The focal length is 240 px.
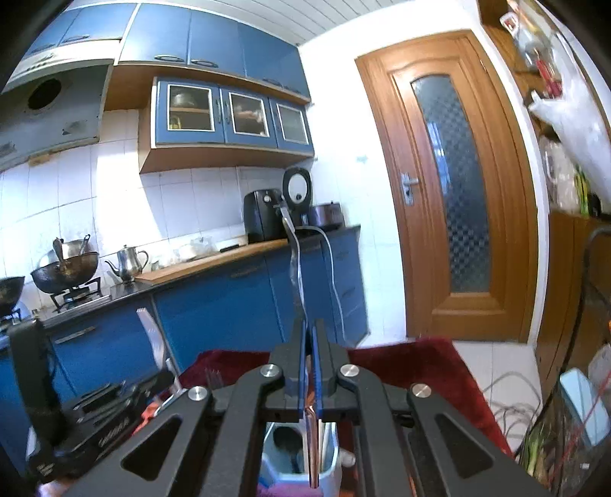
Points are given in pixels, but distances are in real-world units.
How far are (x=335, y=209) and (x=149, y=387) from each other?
136.4 centimetres

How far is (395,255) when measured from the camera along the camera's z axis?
54.57 inches

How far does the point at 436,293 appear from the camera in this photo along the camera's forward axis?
1240mm

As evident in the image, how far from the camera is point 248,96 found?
1.073 m

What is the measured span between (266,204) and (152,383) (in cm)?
111.3

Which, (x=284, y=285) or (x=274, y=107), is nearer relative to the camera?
(x=284, y=285)

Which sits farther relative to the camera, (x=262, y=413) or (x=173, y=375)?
(x=173, y=375)

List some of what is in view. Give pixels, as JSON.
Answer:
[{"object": "holder", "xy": [328, 472]}]

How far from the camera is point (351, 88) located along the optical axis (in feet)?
3.973

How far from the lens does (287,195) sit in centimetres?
145.0

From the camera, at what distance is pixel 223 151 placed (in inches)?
41.07

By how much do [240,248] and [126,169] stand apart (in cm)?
77.1

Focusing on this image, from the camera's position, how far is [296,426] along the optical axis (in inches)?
7.47

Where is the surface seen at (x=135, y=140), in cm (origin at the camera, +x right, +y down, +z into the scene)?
(-91.9, -66.9, 87.6)

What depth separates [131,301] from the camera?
0.531m

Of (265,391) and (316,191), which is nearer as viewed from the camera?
(265,391)

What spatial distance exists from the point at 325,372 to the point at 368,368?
1.178ft

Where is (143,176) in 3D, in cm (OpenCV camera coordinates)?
(-85.1, -46.4, 94.4)
